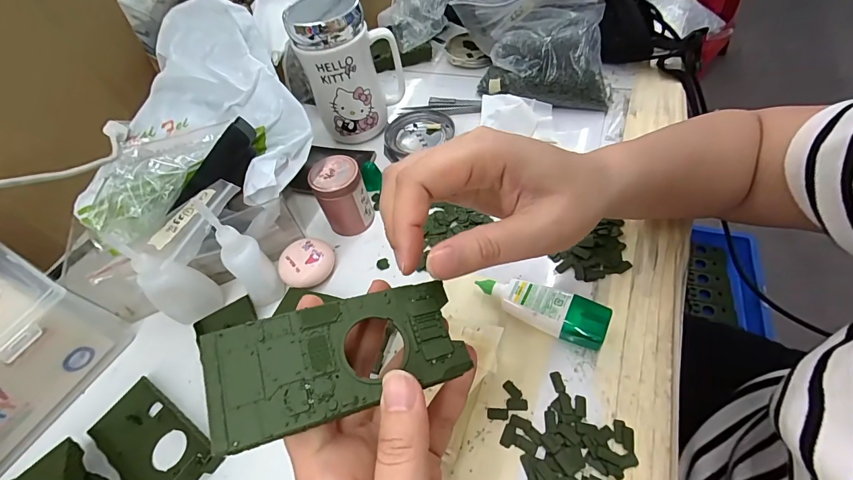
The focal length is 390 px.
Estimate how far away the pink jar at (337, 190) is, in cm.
36.5
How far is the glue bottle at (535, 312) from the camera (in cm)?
29.6
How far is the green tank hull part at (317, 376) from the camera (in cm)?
16.5
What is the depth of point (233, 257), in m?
0.299
